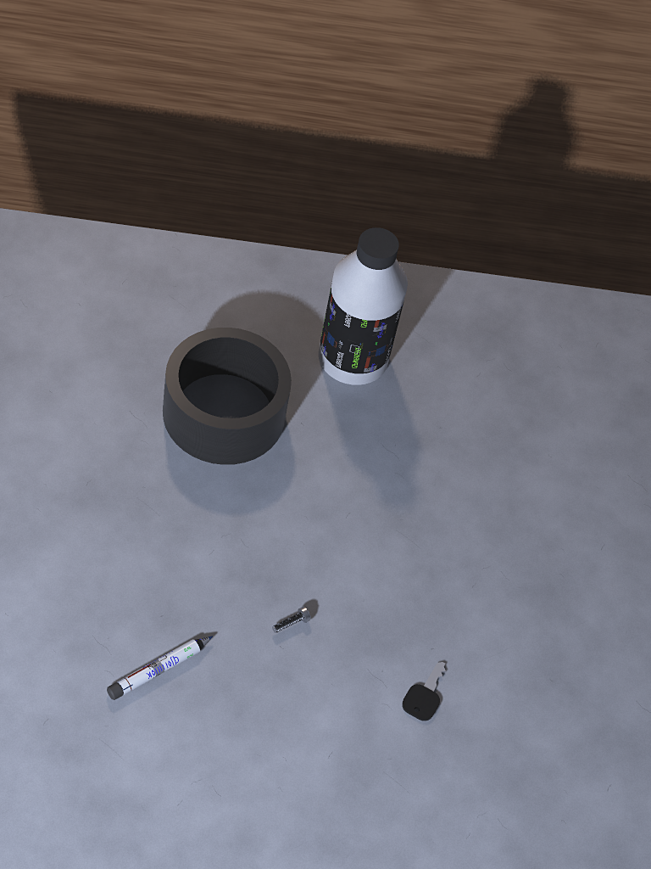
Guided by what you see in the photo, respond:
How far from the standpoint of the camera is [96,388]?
1350 millimetres

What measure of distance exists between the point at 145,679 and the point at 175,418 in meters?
0.208

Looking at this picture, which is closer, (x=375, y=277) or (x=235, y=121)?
(x=375, y=277)

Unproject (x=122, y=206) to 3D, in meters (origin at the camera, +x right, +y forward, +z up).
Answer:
(-0.223, 1.904, 0.250)

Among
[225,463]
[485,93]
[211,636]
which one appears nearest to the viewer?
[211,636]

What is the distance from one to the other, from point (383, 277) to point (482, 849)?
42.0cm

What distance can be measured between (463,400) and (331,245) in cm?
58.4

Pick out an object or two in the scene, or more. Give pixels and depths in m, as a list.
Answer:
- pen (156, 668): 1.209 m
- bolt (292, 619): 1.247 m

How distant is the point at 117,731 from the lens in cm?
118.9

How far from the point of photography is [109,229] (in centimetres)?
144.3

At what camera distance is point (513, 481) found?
134.9 cm

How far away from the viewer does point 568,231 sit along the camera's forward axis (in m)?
1.887

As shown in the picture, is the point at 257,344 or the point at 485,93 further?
the point at 485,93

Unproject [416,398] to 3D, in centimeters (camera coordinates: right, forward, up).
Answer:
(7.3, 138.3, 2.9)

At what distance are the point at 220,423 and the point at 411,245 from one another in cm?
68.9

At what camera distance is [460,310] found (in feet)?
4.725

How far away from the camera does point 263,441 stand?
1317 mm

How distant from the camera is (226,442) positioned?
1.299 metres
